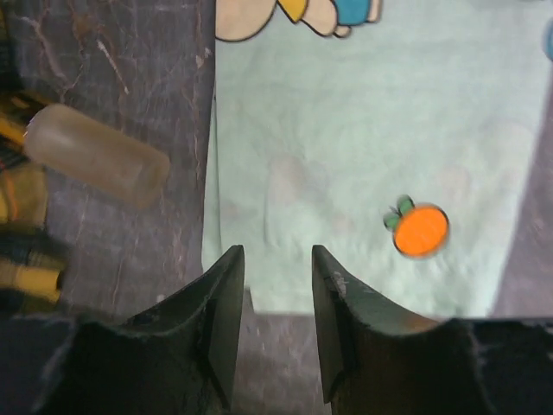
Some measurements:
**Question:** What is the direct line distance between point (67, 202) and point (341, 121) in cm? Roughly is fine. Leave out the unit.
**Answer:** 19

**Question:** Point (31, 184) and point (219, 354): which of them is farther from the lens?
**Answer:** point (31, 184)

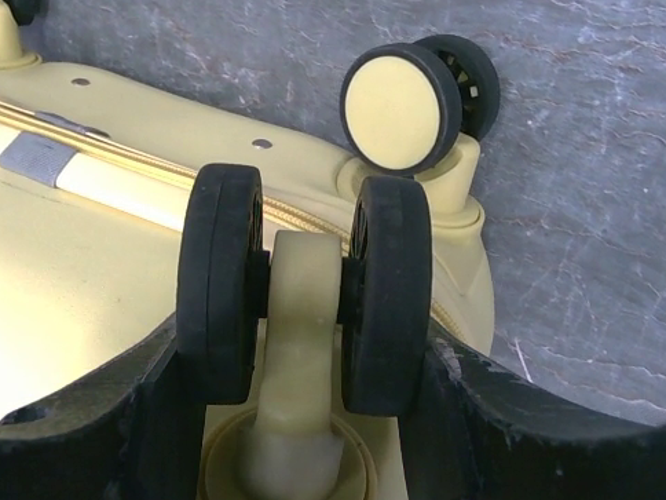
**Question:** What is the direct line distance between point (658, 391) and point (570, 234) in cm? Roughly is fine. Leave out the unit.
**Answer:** 10

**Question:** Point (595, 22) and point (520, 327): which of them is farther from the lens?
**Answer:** point (520, 327)

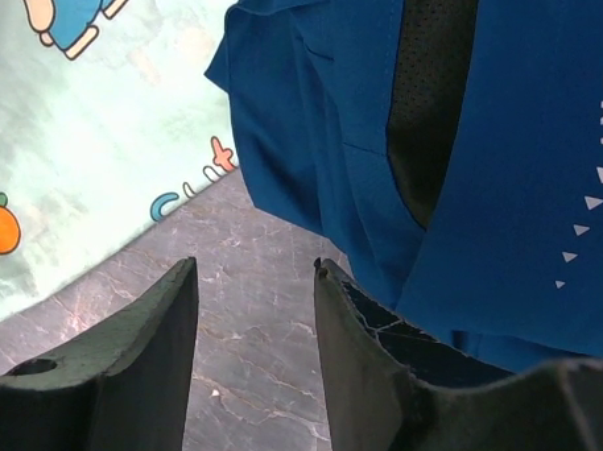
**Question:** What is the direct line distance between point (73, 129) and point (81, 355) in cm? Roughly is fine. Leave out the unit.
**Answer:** 24

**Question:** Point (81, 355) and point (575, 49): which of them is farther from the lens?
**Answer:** point (575, 49)

